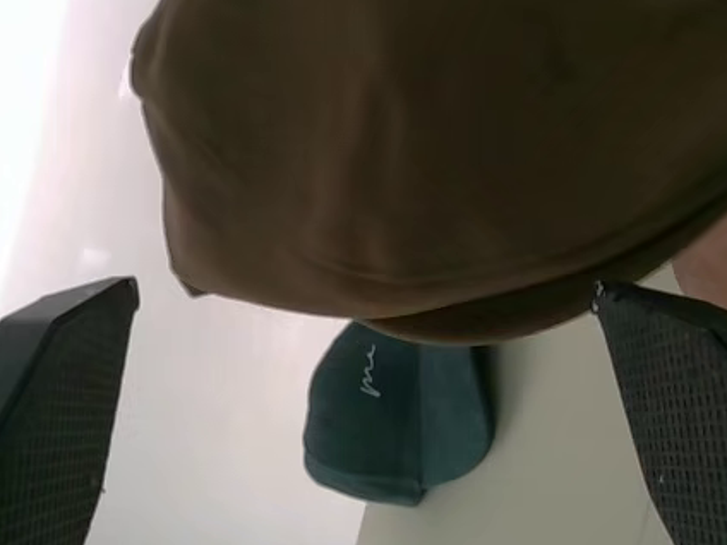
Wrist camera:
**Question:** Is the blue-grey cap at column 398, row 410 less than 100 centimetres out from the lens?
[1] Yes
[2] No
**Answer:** 1

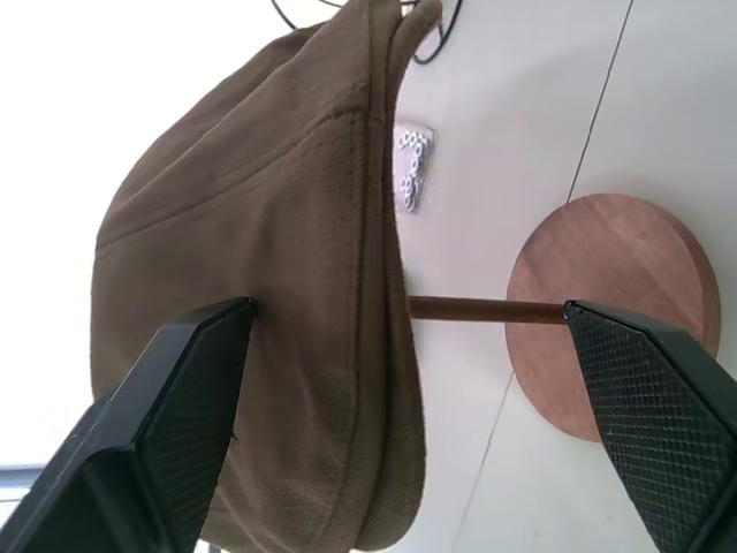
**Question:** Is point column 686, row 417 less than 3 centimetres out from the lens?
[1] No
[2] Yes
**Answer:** 1

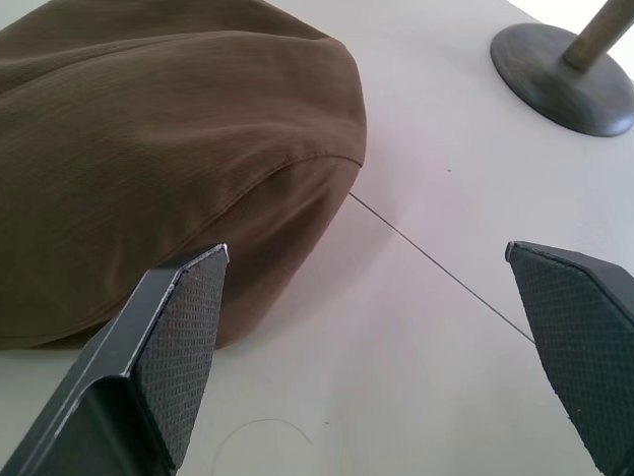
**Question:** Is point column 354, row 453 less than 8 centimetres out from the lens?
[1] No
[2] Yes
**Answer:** 1

